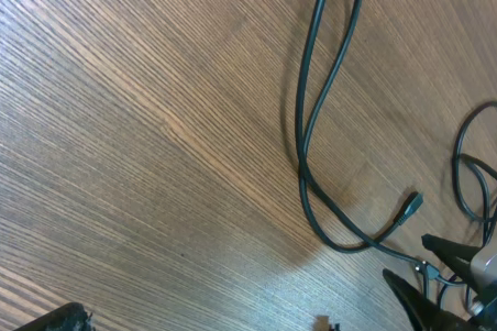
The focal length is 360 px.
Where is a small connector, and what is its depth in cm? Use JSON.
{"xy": [415, 199], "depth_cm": 37.0}
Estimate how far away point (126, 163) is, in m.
0.230
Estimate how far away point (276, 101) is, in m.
0.276
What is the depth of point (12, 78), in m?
0.192
